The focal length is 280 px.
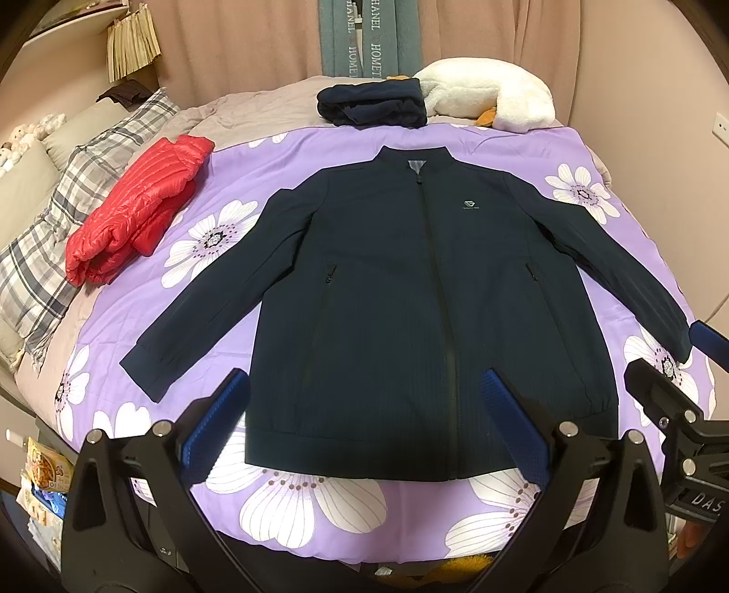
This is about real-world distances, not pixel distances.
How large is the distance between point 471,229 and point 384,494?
16.97 inches

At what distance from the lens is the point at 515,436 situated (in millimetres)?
75

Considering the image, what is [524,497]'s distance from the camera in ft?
0.683

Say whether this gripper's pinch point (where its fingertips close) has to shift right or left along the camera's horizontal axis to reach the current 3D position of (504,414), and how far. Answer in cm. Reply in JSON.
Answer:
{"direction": "right", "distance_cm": 5.0}

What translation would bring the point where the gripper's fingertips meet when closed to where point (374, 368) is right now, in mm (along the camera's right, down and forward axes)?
(12, 57, 192)

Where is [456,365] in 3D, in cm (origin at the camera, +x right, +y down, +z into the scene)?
(10.7, 8.7, 30.8)

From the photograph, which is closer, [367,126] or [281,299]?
[281,299]

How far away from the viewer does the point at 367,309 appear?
14.89 inches

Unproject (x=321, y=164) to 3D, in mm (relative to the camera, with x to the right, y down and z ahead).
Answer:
(-110, -323, 667)

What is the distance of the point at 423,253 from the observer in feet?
1.441

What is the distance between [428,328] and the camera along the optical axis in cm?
34.6

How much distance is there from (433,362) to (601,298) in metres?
0.334

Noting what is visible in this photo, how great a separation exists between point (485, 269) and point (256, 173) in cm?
60.9

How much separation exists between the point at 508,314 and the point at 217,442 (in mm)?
366

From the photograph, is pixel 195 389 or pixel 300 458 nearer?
pixel 300 458

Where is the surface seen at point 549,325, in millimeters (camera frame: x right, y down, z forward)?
(259, 48, 330)

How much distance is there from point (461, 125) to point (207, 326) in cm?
80.8

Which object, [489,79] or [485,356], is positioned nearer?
[485,356]

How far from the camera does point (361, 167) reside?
0.621 metres

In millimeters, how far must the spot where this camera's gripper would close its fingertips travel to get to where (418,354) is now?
210

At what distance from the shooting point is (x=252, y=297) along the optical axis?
15.80 inches

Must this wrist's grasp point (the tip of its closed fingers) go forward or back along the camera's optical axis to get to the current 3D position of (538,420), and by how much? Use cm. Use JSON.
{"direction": "back", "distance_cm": 6.1}

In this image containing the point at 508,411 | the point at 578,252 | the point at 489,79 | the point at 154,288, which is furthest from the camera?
the point at 489,79

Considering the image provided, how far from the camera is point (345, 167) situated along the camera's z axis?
628 millimetres

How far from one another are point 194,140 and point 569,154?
1.144 metres

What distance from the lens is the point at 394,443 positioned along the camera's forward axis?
0.266 m

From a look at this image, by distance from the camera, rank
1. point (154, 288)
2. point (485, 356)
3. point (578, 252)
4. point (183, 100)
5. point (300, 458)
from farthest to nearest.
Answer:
point (183, 100) > point (154, 288) > point (578, 252) > point (485, 356) > point (300, 458)
